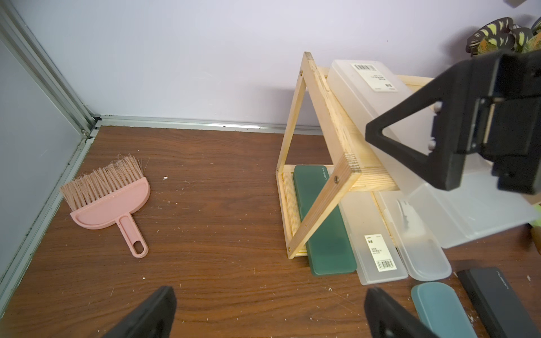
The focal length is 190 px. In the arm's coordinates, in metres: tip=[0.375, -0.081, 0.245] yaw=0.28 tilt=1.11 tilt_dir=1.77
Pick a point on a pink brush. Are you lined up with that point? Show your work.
Pink brush: pixel (111, 202)
Spot straight below the gripper: (247, 315)
Error right in the image: about -0.252 m
Error up in the image: about 0.156 m
Image right, in the arm's axes = (cos(yaw), sin(yaw)) = (cos(0.28), sin(0.28)) = (0.961, 0.276)
Image up, in the arm's axes = (-sin(yaw), cos(yaw)) = (-0.276, 0.961)
Move = error right * image right + error up * image up = -0.252 * (0.961, 0.276) + 0.156 * (-0.276, 0.961) = (-0.285, 0.080) m
Target = tip + move = (0.375, -0.081) + (-0.285, 0.080) = (0.090, -0.001) m
Length of the move = sqrt((-0.285)^2 + 0.080^2) = 0.296 m
Lined up (within 0.02 m)? 0.296 >= 0.02, so no
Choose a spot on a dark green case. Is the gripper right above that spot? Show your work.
Dark green case: pixel (332, 248)
Spot straight below the gripper: (247, 315)
Error right in the image: about 0.130 m
Error up in the image: about 0.082 m
Image right, in the arm's axes = (cos(yaw), sin(yaw)) = (cos(0.28), sin(0.28)) = (0.961, 0.276)
Image up, in the arm's axes = (-sin(yaw), cos(yaw)) = (-0.276, 0.961)
Move = error right * image right + error up * image up = 0.130 * (0.961, 0.276) + 0.082 * (-0.276, 0.961) = (0.102, 0.115) m
Target = tip + move = (0.375, -0.081) + (0.102, 0.115) = (0.477, 0.034) m
Length of the move = sqrt(0.102^2 + 0.115^2) = 0.154 m
Lined up (within 0.02 m)? 0.154 >= 0.02, so no
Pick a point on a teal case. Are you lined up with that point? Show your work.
Teal case: pixel (439, 309)
Spot straight below the gripper: (247, 315)
Error right in the image: about 0.311 m
Error up in the image: about 0.007 m
Image right, in the arm's axes = (cos(yaw), sin(yaw)) = (cos(0.28), sin(0.28)) = (0.961, 0.276)
Image up, in the arm's axes = (-sin(yaw), cos(yaw)) = (-0.276, 0.961)
Move = error right * image right + error up * image up = 0.311 * (0.961, 0.276) + 0.007 * (-0.276, 0.961) = (0.297, 0.093) m
Target = tip + move = (0.375, -0.081) + (0.297, 0.093) = (0.672, 0.012) m
Length of the move = sqrt(0.297^2 + 0.093^2) = 0.311 m
Lined up (within 0.02 m)? 0.311 >= 0.02, so no
